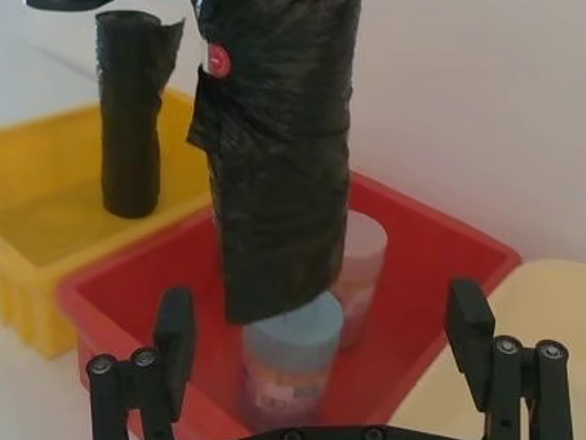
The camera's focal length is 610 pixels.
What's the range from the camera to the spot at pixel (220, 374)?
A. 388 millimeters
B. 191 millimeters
A
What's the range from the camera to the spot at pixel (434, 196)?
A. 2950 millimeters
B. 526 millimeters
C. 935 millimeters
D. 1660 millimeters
B
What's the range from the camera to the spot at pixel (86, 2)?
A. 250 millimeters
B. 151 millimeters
B
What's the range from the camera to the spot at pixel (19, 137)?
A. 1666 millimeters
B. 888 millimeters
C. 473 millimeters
C
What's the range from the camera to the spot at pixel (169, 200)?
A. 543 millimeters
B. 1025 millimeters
A
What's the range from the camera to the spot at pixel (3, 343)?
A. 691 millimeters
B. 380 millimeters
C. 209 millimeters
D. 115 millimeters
B
